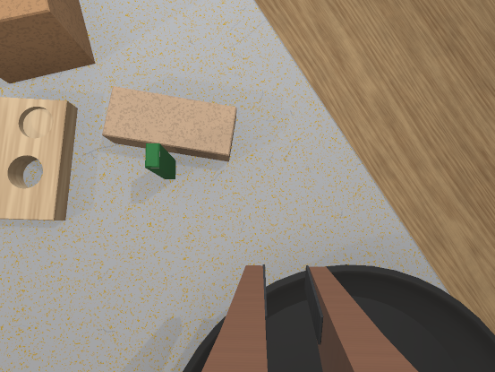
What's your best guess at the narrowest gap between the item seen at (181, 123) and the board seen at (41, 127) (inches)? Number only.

1

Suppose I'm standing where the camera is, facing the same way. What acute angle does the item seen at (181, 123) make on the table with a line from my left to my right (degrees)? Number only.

9

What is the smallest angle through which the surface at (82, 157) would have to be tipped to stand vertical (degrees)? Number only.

90

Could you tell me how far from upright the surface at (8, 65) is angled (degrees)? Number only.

0

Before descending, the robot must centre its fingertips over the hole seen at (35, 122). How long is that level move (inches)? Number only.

7

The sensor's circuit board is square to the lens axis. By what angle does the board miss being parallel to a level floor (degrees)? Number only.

7

